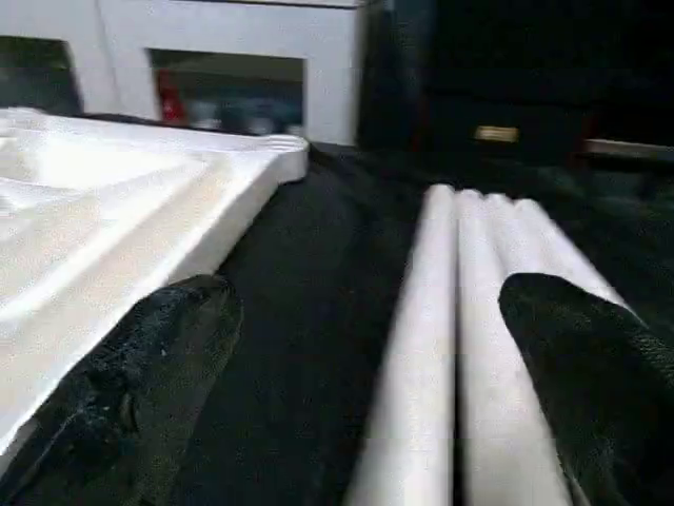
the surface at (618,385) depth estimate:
6 cm
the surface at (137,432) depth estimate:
7 cm
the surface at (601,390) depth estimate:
7 cm
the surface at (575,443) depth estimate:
7 cm
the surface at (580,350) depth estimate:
7 cm
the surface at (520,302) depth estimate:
9 cm
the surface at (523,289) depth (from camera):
9 cm
